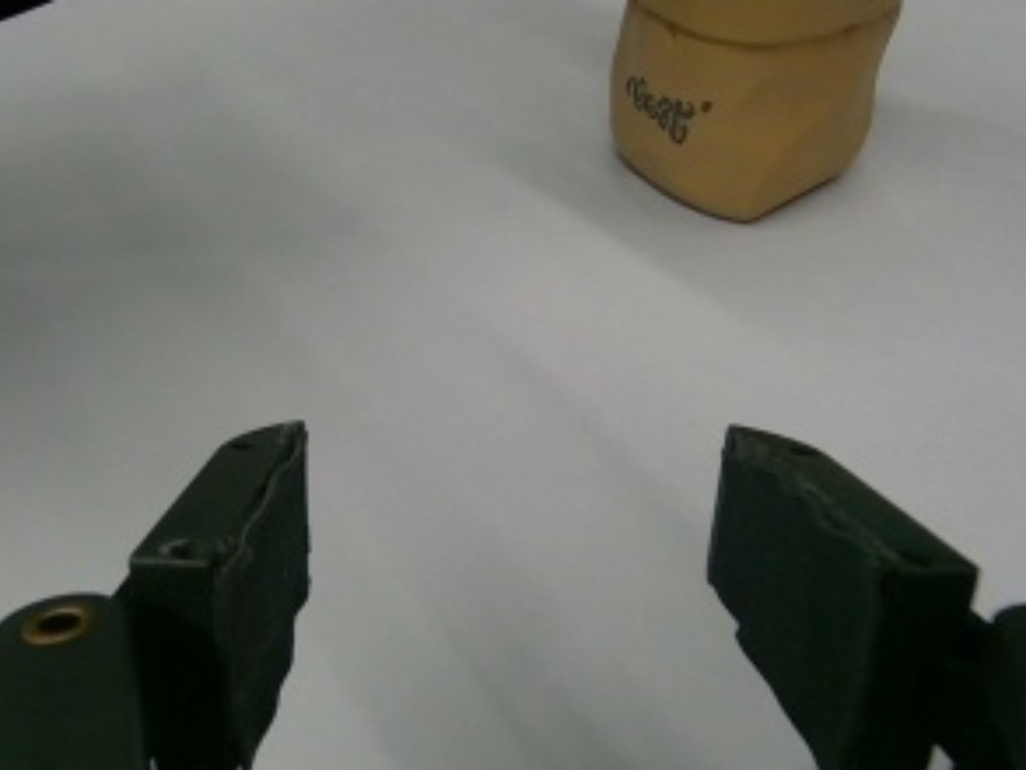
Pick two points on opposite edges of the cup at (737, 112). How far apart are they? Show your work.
Actual span: about 7.9 cm
Edge pixels: (611, 112), (870, 112)
Apparent span = 870 - 611 = 259 px
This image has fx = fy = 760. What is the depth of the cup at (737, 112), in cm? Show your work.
Depth = focal length * actual span / apparent span = 760 * 7.9 / 259 = 23.2 cm
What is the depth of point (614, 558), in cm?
18.0
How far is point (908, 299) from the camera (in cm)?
21.3
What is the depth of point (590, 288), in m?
0.24
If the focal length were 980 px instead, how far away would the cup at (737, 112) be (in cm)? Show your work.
Depth = focal length * actual span / apparent span = 980 * 7.9 / 259 = 29.9 cm
